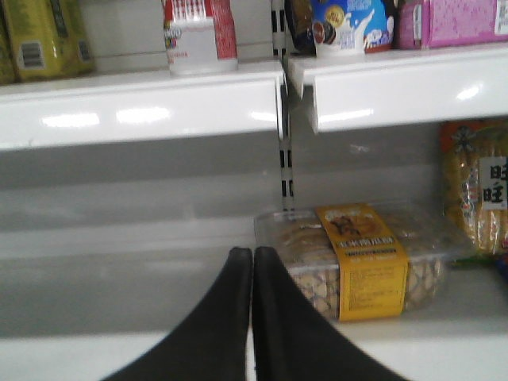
The physical width of the yellow label at (x=371, y=255) comes out to 7.2 cm.
The overall length of the yellow label at (x=371, y=255) works out to 15.1 cm.
The yellow label at (x=371, y=255) and the pink box at (x=429, y=23) sit about 23.7 cm from each other.
